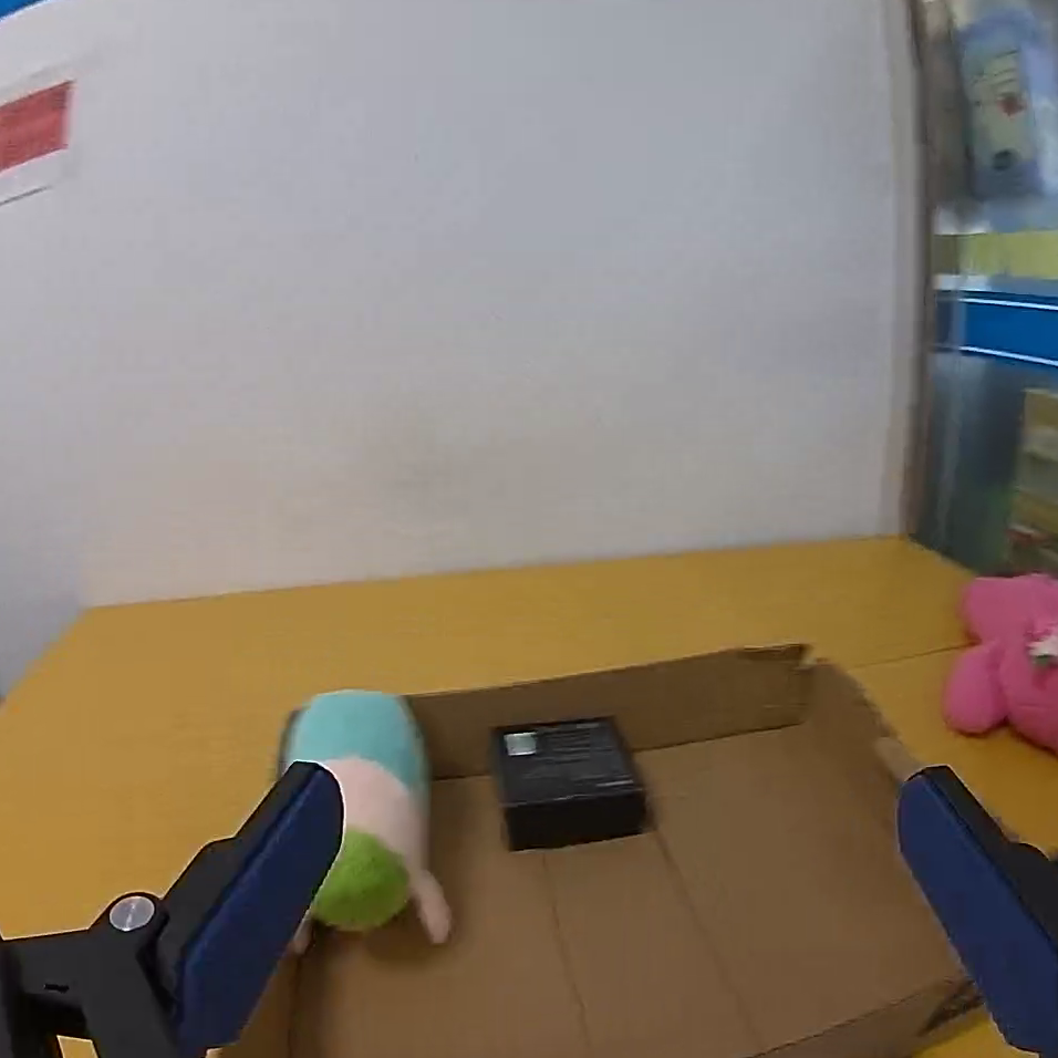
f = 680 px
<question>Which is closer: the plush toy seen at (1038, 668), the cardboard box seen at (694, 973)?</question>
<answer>That's the cardboard box.</answer>
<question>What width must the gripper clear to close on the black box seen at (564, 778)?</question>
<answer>roughly 9.7 centimeters</answer>
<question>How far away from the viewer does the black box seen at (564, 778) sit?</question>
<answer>Estimated at 46.4 centimeters.</answer>
